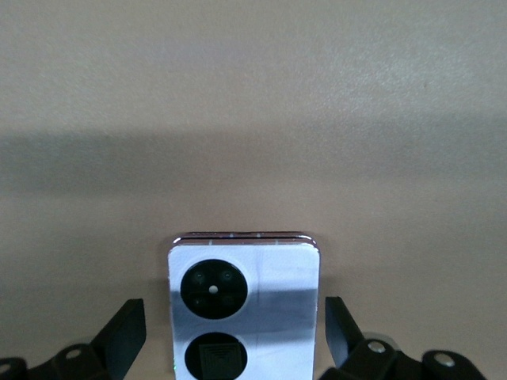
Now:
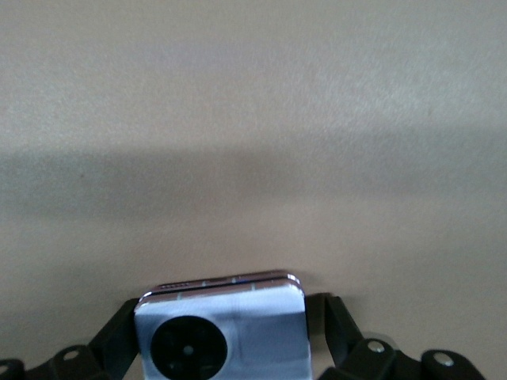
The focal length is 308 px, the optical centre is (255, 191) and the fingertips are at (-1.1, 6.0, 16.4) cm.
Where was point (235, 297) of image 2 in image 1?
[260, 248]
